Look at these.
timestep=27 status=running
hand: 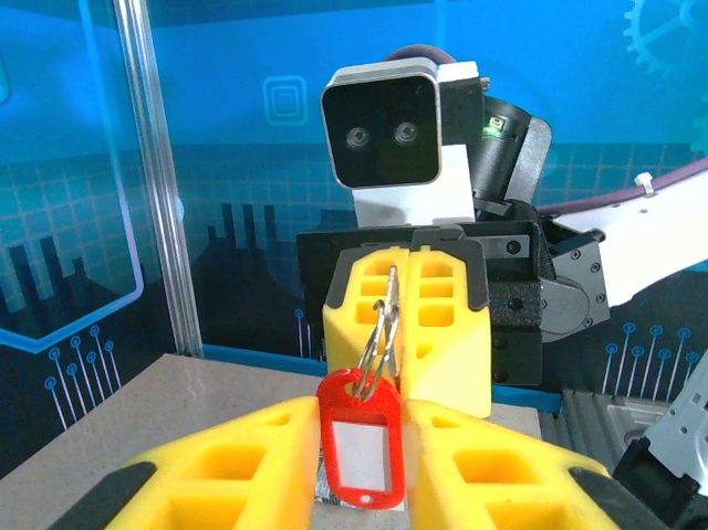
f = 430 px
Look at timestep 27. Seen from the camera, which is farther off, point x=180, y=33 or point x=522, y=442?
Point x=180, y=33.
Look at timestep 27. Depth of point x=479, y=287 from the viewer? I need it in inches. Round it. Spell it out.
Five inches.
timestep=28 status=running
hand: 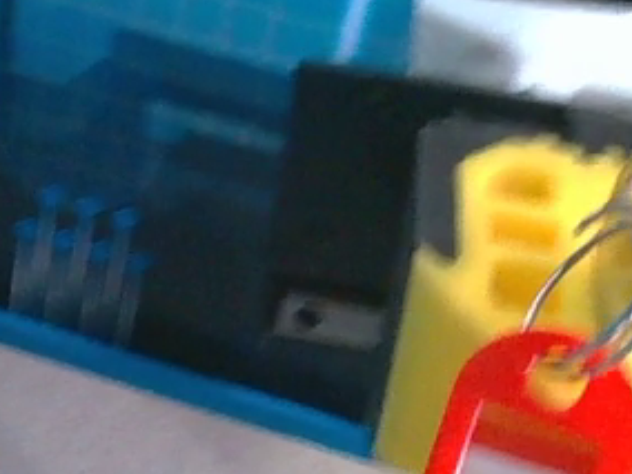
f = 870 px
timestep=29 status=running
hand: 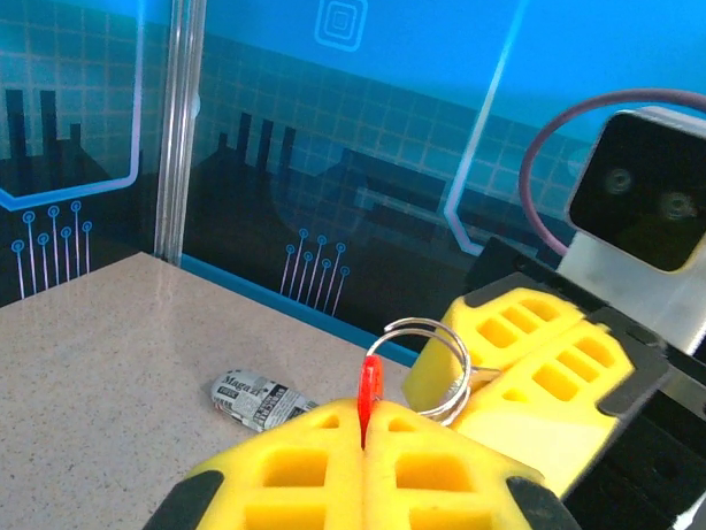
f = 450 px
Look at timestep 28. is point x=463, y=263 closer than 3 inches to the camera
Nope.
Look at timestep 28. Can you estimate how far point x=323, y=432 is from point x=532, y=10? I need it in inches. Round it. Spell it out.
Twenty-six inches.
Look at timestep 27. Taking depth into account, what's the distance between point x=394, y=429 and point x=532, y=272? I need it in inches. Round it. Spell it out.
Four inches.
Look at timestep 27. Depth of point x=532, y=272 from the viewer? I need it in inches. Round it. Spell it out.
Seven inches.
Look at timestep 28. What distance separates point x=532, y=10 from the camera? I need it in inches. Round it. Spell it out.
Seven inches.
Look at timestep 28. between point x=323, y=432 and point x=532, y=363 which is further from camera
Point x=323, y=432.
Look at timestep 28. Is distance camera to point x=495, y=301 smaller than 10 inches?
Yep.
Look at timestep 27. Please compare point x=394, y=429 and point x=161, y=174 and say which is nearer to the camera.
Point x=394, y=429.
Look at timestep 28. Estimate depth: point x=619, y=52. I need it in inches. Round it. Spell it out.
Seven inches.
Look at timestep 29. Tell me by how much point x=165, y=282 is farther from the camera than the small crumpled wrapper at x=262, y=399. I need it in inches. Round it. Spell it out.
Ten inches.
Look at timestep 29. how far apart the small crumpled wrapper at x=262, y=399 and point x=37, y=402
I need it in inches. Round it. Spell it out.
Ten inches.
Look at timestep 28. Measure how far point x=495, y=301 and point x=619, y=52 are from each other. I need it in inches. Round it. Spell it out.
Three inches.
